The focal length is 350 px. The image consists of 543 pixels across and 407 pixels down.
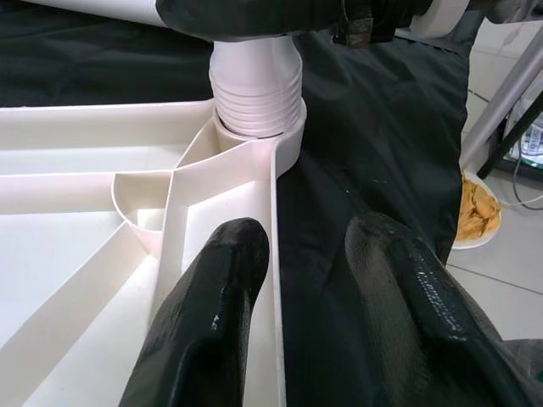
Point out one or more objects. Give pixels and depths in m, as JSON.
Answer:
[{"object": "metal stand", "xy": [509, 94], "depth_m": 0.691}]

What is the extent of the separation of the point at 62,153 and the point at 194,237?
0.12 metres

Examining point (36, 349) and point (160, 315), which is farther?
point (36, 349)

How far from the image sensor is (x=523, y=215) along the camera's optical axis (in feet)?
3.00

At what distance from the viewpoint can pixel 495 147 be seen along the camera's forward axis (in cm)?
93.5

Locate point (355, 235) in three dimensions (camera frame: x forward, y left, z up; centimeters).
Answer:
(9.8, -2.3, -0.9)

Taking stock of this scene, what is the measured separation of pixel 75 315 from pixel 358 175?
0.18 m

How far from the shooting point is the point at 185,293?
0.07m

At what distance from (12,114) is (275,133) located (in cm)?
16.3

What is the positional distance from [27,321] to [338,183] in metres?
0.18

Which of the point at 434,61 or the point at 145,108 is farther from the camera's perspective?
the point at 434,61

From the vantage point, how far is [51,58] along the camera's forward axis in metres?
0.29

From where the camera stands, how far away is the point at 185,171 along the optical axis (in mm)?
186

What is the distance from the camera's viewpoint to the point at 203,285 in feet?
0.22

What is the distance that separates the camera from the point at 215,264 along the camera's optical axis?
0.233 feet

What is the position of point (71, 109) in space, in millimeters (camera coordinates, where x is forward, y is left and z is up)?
(205, 123, 56)

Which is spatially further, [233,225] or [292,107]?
[292,107]

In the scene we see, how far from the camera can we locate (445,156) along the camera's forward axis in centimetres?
24.7
